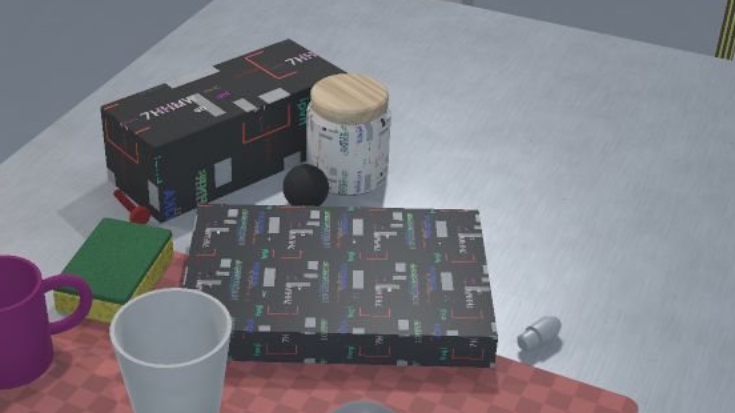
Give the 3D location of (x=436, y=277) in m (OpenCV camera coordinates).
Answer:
(0.056, 0.058, 0.970)

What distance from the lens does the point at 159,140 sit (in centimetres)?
103.2

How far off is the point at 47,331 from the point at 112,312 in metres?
0.06

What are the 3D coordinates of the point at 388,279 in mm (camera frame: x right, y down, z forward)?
(17, 59, 966)

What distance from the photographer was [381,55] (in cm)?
135.1

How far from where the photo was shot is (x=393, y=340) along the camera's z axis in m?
0.91

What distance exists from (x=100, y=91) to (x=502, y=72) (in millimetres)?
443

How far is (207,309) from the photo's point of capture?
84.9 centimetres

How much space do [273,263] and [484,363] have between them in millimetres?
191

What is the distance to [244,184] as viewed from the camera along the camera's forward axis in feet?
3.67

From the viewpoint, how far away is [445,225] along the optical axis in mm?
1029

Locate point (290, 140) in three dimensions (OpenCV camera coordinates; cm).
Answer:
(-7.4, -6.3, 113.5)

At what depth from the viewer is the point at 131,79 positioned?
1287mm

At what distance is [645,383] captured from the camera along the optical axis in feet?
3.03

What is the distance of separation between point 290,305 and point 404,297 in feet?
0.30

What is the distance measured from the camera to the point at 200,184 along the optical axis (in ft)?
3.54
